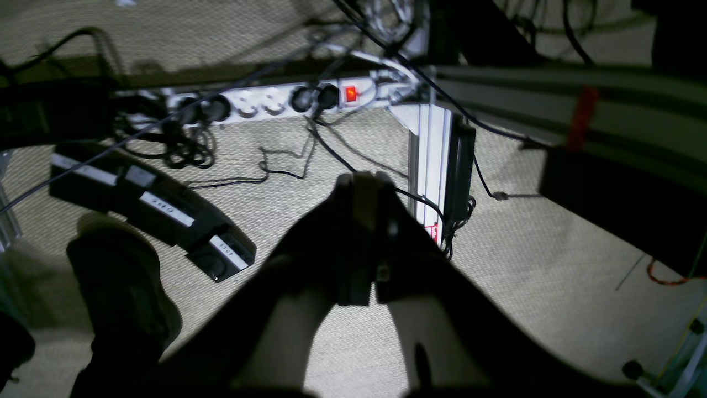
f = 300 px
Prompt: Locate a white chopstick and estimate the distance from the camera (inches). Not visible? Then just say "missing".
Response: missing

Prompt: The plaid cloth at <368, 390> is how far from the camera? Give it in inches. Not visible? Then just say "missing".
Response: missing

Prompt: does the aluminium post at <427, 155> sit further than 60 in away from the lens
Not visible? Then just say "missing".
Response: No

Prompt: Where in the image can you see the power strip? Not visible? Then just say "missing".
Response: <287, 100>

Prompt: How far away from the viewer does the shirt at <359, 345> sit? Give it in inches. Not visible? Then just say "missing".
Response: missing

